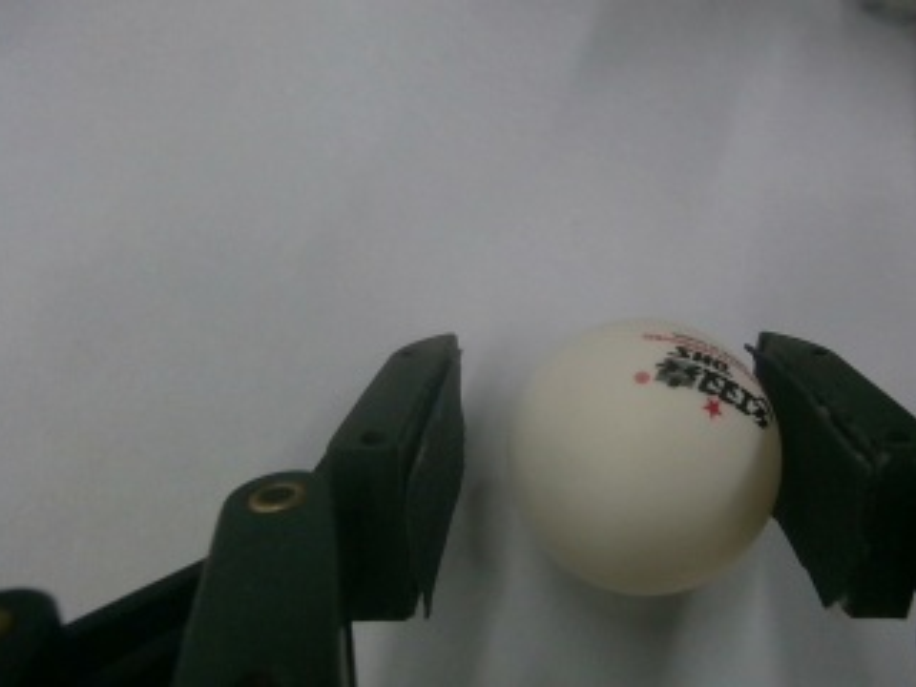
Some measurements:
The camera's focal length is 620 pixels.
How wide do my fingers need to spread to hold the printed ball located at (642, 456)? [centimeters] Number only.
3
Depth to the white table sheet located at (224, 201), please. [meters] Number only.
0.14
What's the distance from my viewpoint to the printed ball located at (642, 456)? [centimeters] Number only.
7
